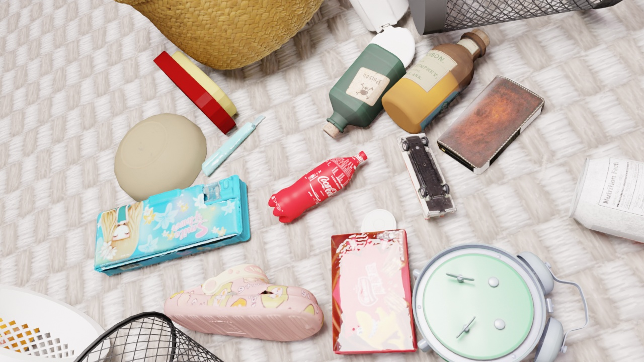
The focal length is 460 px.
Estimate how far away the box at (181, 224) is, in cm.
64.5
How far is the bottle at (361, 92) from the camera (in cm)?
62.5
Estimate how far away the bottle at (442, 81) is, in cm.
60.0
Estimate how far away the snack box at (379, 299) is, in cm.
51.8
